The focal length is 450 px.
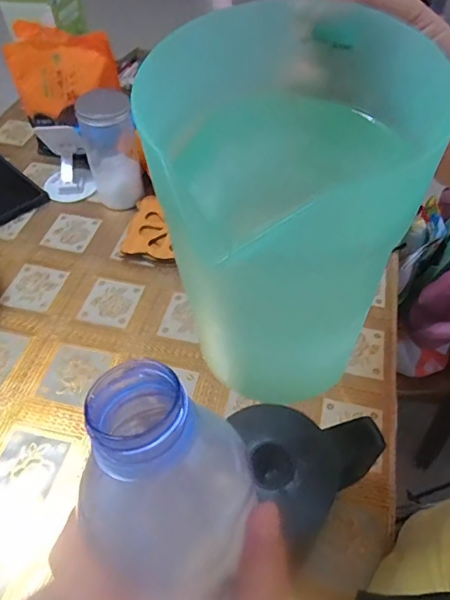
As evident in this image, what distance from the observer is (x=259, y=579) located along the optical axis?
0.547 ft

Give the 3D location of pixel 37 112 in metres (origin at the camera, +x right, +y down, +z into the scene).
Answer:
(-0.344, -0.346, 0.850)

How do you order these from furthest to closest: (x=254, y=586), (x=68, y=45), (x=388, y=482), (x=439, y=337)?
(x=439, y=337)
(x=68, y=45)
(x=388, y=482)
(x=254, y=586)

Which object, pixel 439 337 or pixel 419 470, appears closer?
pixel 439 337

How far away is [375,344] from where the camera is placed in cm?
63.3

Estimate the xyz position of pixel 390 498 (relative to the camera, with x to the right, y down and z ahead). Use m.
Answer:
(0.188, 0.223, 0.508)

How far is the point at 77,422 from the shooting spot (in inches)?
22.76

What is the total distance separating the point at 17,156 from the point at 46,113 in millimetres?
118

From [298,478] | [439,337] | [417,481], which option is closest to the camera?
[298,478]

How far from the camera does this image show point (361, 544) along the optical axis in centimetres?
48.0

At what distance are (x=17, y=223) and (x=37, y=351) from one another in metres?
0.259

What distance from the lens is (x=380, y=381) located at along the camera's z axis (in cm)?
60.3

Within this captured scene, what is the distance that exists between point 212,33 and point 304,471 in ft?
1.030

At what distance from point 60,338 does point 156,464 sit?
549 mm

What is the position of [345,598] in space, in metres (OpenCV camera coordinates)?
(0.122, 0.298, 0.453)

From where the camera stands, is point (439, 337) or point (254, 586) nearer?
point (254, 586)

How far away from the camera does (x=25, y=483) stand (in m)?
0.524

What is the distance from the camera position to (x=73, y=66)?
806mm

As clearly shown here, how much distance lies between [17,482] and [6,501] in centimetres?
2.1

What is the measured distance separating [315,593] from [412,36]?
0.486m

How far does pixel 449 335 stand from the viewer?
852 mm

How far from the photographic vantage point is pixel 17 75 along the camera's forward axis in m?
0.816
